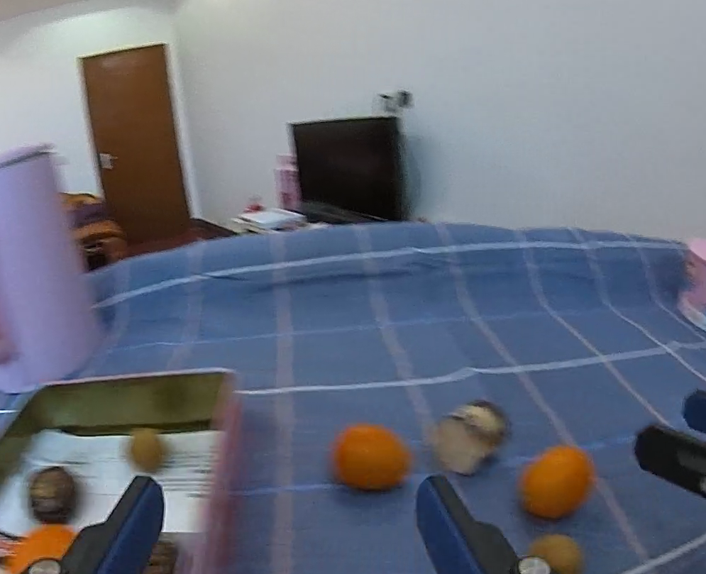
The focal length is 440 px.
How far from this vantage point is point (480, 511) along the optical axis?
193mm

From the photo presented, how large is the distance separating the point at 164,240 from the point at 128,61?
76.55 inches

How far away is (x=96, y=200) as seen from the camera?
10.715 ft

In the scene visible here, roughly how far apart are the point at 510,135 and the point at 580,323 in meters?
1.160

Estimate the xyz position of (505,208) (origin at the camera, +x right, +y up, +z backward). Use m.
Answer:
(0.542, 0.293, -1.464)

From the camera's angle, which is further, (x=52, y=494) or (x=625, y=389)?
(x=625, y=389)

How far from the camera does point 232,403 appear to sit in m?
0.216

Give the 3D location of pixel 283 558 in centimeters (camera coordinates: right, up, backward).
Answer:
(-2.9, -12.3, -16.9)

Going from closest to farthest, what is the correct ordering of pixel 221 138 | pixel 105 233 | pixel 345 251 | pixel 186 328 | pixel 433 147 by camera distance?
pixel 186 328 → pixel 345 251 → pixel 433 147 → pixel 105 233 → pixel 221 138

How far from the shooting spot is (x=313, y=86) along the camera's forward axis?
7.118 feet

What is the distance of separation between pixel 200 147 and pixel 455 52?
3.002 m

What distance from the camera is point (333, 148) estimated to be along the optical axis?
6.320 feet

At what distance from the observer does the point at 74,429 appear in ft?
0.805

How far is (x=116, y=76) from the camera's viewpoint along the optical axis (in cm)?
345.4

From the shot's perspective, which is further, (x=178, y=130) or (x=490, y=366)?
(x=178, y=130)

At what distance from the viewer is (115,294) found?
430mm

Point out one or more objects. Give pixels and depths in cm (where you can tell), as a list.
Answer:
- wrapped snack [471, 435]: 21.0 cm
- small brown fruit [146, 448]: 21.1 cm
- small yellow-brown fruit [558, 554]: 14.2 cm
- lilac kettle [10, 283]: 27.9 cm
- pink tin box [223, 510]

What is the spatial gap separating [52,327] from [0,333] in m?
0.051
